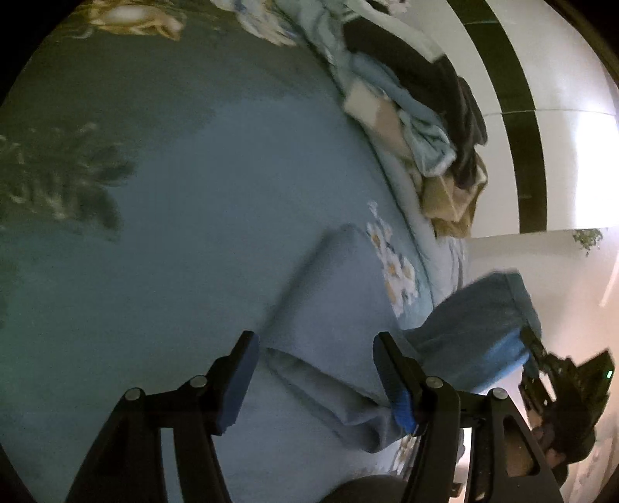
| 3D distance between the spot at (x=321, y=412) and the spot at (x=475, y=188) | 56 centimetres |
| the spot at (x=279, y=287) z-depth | 18 centimetres |
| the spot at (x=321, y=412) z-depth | 20 centimetres |
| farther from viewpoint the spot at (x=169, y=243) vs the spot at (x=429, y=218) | the spot at (x=429, y=218) |
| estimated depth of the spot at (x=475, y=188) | 45 centimetres |
